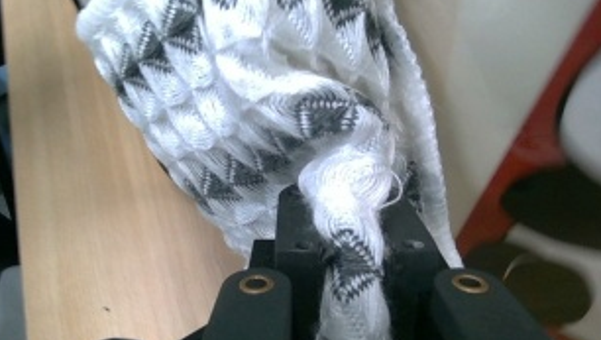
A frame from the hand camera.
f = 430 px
Operator: what is distance of the bunched cloth seen at <264, 77> to the camera
Robot: 7.8 cm
Operator: what is distance of the surface at <85, 223> to the camera
Robot: 25.0 cm
Operator: what is distance of the surface at <0, 152> to the camera
Robot: 35.0 cm
Operator: what is distance of the surface at <50, 99> to the camera
Robot: 31.1 cm
Operator: what is distance of the surface at <142, 150> to the camera
Robot: 26.3 cm
